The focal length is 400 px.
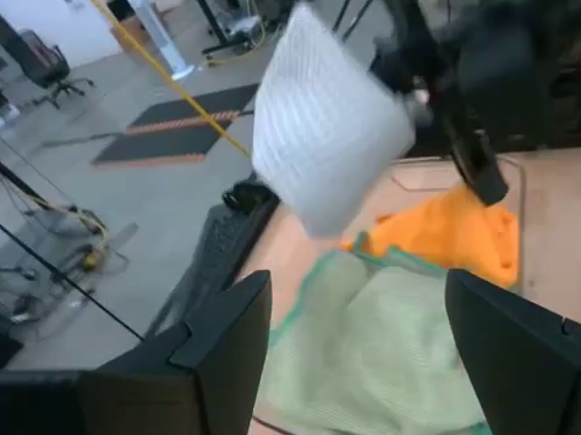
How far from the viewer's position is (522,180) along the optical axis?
0.411 m

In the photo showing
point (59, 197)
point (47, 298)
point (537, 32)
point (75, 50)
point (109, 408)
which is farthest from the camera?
point (75, 50)

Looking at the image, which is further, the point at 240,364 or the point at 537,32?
the point at 537,32

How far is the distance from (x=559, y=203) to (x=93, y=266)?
8.340ft

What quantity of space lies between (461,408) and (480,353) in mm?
148

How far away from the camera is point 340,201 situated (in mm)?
243

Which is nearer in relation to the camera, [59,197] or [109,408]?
[109,408]

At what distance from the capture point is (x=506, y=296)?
8.2cm

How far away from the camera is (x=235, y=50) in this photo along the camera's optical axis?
4.261 m

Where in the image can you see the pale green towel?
[377, 346]

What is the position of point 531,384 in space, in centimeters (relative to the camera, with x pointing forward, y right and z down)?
(6.6, 4.3, 3.0)

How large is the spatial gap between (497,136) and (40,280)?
2.944 metres

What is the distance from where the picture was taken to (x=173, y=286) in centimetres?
200.0

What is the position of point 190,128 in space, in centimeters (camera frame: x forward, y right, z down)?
(331.3, -80.7, -72.3)

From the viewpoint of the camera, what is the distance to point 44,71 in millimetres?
5381

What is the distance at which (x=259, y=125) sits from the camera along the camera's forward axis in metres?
0.257

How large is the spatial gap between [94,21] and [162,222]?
4.445 metres

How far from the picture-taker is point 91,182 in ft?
11.168
